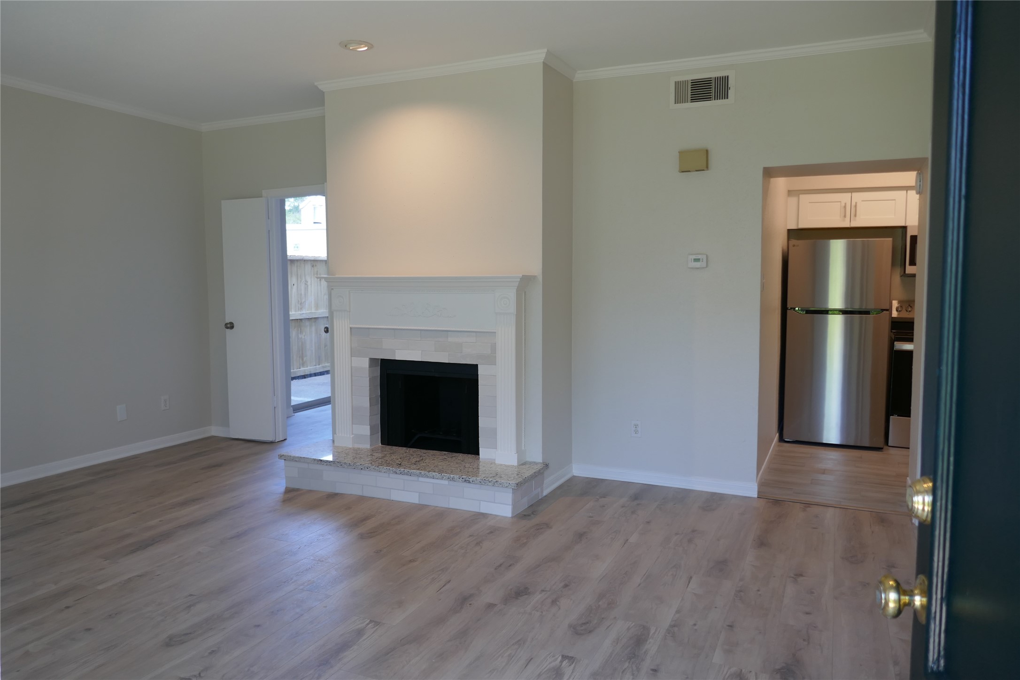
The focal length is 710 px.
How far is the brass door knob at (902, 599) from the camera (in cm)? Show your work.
Edges: (876, 599), (927, 599)
True size ~ 7.0 cm
Apparent size = 927 - 876 = 51 px
Distance = focal length * true size / apparent size = 710 * 7.0 / 51 = 97.5 cm
